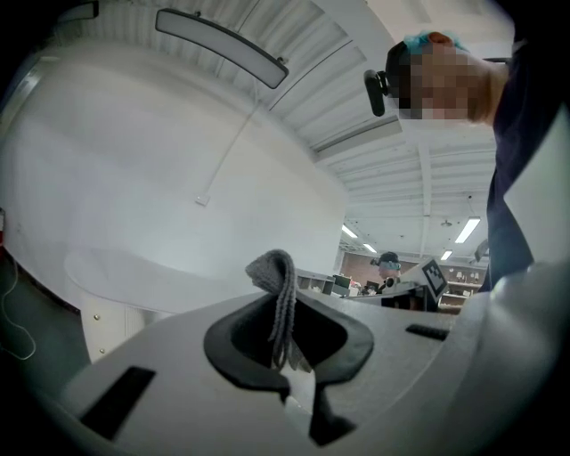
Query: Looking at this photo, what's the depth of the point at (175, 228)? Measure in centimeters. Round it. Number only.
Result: 81
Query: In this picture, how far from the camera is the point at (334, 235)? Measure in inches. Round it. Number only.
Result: 76
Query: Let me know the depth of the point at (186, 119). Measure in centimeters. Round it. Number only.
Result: 76
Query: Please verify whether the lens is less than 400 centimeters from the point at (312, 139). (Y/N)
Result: Y.
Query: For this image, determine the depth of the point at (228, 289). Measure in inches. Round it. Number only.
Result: 41
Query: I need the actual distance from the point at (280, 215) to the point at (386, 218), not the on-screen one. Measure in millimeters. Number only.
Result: 2600
